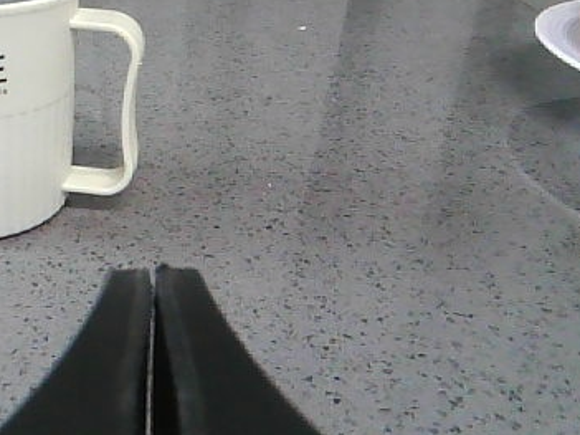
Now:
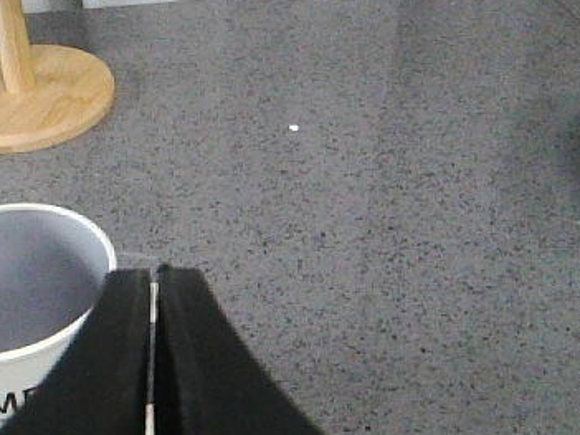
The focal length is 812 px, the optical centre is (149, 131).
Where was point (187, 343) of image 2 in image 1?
on the gripper
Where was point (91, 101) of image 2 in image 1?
out of view
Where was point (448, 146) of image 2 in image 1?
[391, 56]
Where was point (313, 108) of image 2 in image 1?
[267, 25]
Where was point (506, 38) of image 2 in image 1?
[448, 1]
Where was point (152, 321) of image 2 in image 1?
on the gripper
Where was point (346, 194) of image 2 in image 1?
[293, 76]
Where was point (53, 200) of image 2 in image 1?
hidden
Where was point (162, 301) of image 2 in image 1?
on the gripper
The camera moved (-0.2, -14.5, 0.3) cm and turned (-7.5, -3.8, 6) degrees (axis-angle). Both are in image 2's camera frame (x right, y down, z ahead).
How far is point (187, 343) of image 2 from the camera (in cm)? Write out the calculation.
In image 1: it moves with the camera, so can't triangulate
Depth ≈ 9.0 cm
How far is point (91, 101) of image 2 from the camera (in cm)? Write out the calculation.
In image 1: out of view, so can't triangulate
Depth ≈ 56.4 cm
